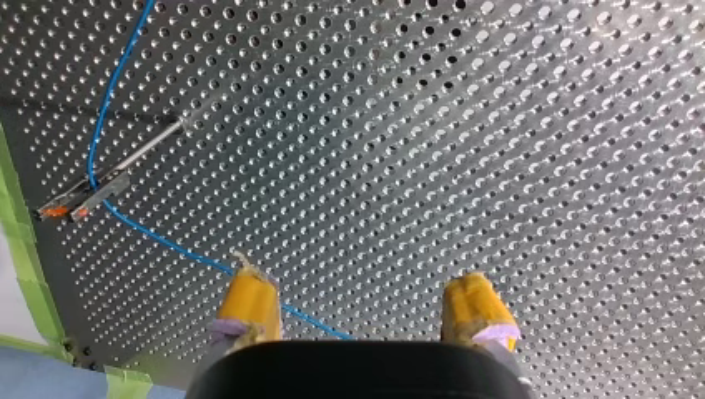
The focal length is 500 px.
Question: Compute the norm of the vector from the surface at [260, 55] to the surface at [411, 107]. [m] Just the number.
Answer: 0.132

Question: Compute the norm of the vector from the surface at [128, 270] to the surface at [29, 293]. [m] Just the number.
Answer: 0.174

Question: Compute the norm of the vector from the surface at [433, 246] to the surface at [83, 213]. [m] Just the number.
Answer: 0.296

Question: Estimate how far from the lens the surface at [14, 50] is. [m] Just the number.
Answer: 0.462

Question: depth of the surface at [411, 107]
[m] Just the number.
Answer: 0.412

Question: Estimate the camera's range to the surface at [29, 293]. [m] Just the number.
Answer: 0.649

